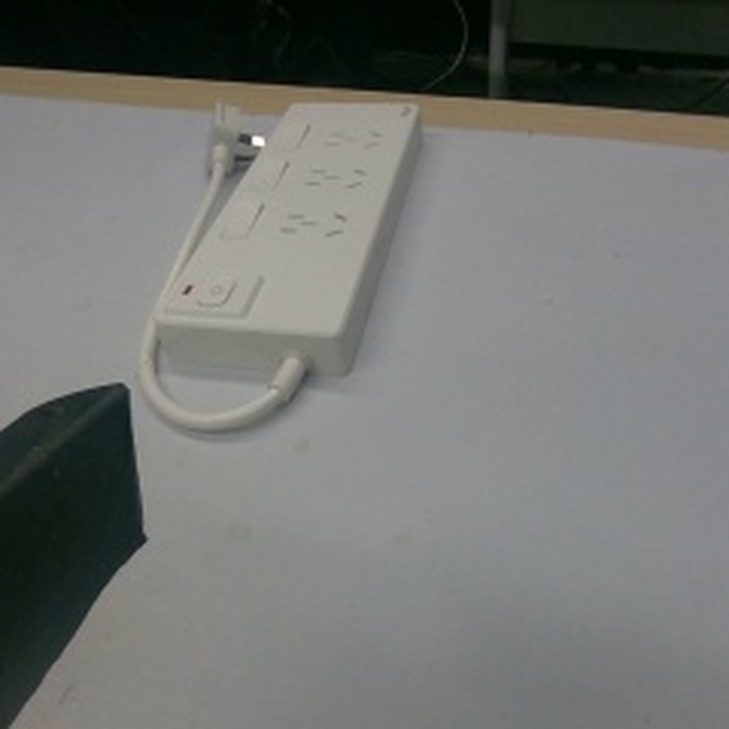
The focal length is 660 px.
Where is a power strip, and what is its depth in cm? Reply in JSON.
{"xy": [268, 299], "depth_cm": 29.0}
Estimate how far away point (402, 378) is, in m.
0.29
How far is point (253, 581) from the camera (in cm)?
22.4
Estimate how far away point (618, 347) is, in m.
0.29
